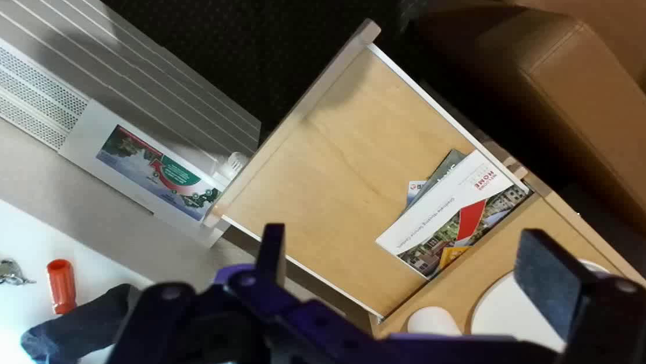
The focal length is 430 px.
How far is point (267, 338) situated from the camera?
0.324 feet

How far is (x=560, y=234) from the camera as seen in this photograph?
687 millimetres

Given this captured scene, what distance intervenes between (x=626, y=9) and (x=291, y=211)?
79.6 centimetres

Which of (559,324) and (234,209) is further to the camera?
(234,209)

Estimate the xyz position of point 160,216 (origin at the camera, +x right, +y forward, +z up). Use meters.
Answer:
(-0.294, 0.775, -0.063)

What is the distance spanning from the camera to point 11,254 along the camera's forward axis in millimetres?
593

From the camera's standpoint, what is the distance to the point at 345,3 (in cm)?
119.8

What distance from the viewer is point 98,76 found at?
0.739 m

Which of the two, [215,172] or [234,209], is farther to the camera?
[215,172]

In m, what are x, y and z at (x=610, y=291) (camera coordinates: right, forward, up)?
(0.076, 0.112, -0.029)

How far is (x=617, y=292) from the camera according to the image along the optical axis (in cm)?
11.1

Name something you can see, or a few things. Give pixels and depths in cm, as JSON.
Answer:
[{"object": "keys", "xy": [2, 267], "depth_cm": 59.5}, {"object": "wooden shelf", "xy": [325, 155], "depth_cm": 65.6}, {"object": "leaflets", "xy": [454, 213], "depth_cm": 70.9}, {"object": "white plate", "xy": [506, 314], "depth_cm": 75.8}, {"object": "red cylinder", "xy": [62, 286], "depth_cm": 59.1}]

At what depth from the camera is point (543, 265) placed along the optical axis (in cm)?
14.1

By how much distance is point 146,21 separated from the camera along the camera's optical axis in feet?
3.850

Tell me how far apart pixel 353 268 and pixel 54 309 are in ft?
1.507

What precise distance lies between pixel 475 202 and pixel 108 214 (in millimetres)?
592

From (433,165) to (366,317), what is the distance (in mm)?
482

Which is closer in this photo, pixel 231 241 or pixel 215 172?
pixel 215 172
